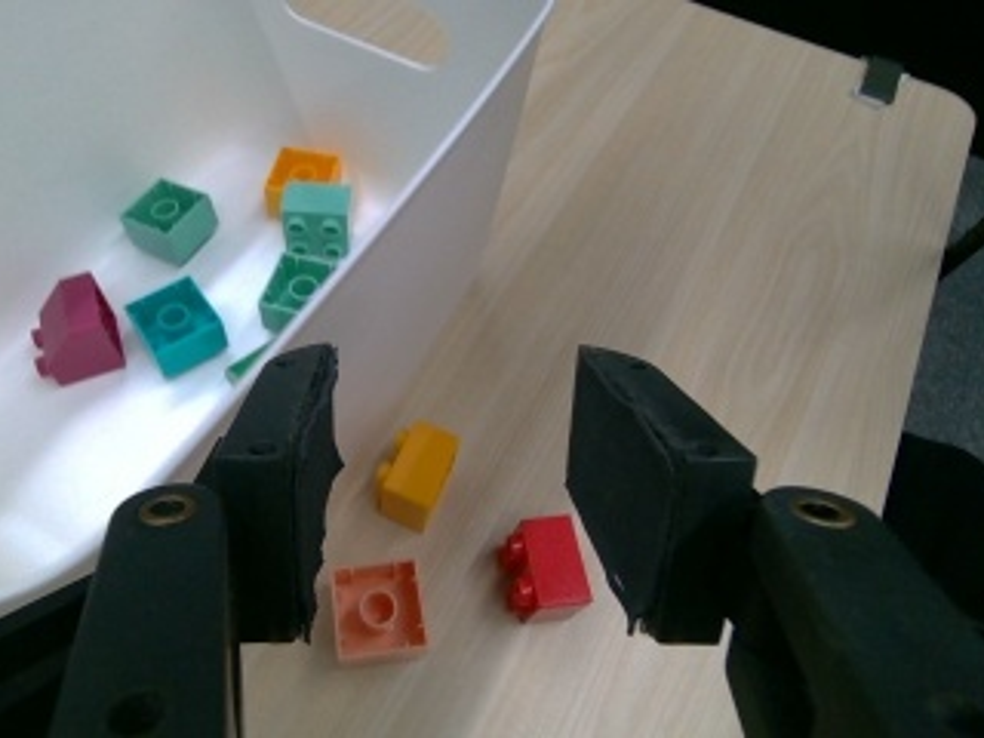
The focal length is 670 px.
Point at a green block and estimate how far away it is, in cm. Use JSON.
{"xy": [170, 222], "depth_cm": 31.7}
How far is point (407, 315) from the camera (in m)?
0.23
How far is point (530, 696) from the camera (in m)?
0.24
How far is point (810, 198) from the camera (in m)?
0.38
